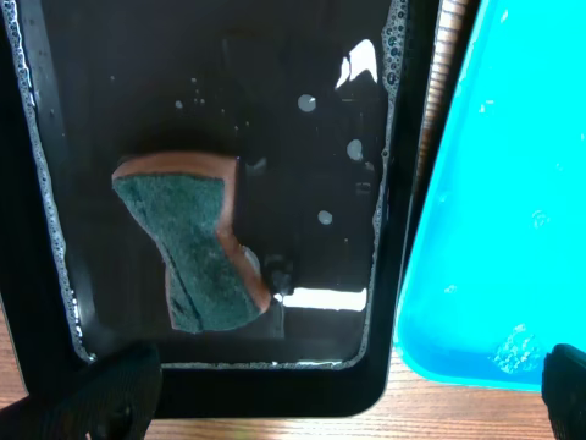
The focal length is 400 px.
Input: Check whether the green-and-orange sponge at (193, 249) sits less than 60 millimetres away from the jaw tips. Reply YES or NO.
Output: NO
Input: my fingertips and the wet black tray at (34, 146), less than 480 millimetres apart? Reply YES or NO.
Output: YES
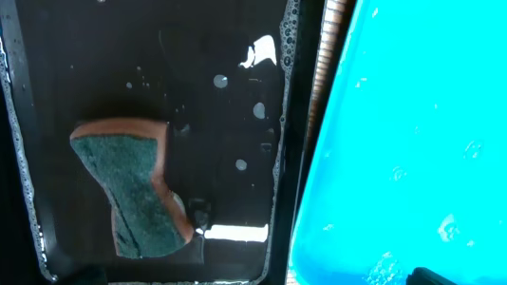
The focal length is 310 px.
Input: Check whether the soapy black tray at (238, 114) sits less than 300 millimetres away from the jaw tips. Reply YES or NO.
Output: YES
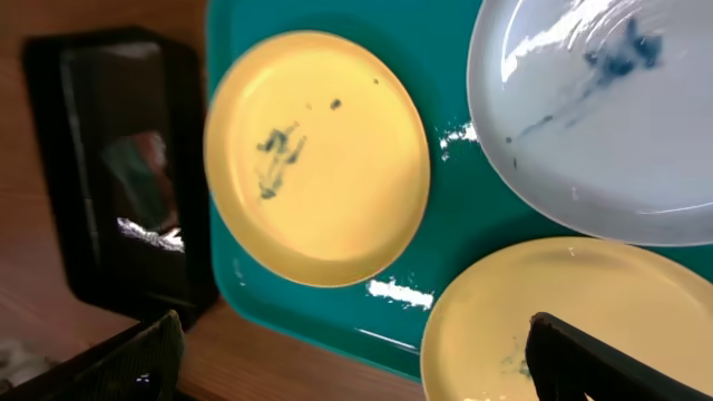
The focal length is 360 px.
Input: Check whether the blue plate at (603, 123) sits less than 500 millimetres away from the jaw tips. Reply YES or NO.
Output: YES
